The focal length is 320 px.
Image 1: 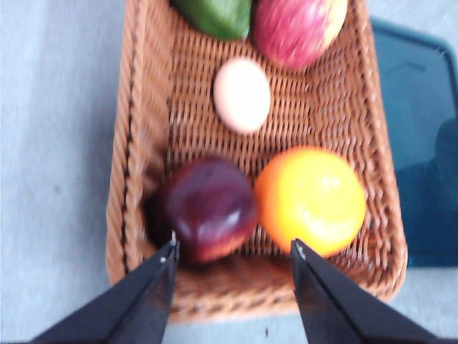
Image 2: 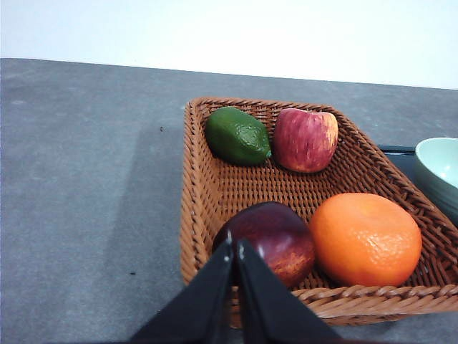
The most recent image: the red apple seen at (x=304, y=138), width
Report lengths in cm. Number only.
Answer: 7
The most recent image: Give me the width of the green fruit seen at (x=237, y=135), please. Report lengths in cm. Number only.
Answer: 8
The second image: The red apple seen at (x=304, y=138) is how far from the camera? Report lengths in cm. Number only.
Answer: 33
